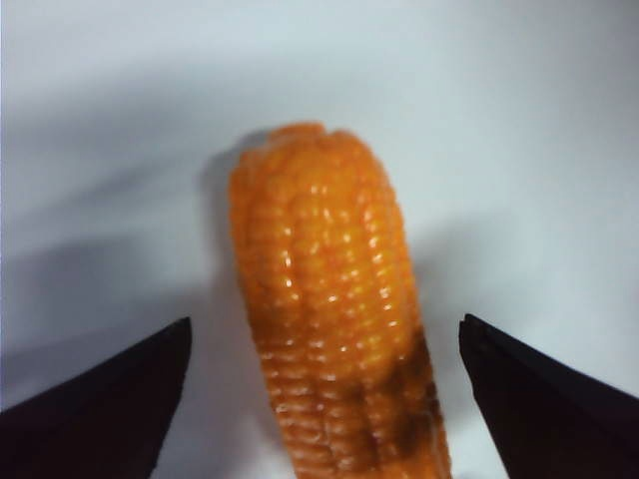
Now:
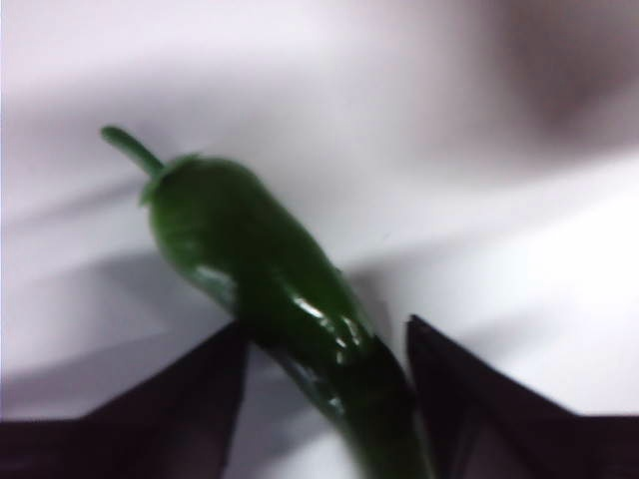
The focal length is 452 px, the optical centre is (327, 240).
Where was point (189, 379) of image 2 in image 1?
on the gripper
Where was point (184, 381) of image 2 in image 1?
on the gripper
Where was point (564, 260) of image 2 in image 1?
out of view
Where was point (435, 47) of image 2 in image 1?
out of view
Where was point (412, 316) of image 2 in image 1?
on the gripper
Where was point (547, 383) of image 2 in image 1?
out of view
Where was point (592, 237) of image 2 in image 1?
out of view
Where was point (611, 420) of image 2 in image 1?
on the gripper
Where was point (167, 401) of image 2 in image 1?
on the gripper
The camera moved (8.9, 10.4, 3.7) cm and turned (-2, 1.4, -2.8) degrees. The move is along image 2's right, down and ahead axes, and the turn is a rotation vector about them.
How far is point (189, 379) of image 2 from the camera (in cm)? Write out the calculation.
Same point in image 1: it moves with the camera, so can't triangulate
Estimated depth ≈ 9.3 cm
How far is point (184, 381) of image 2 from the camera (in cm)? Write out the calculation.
Same point in image 1: it moves with the camera, so can't triangulate
Estimated depth ≈ 9.2 cm
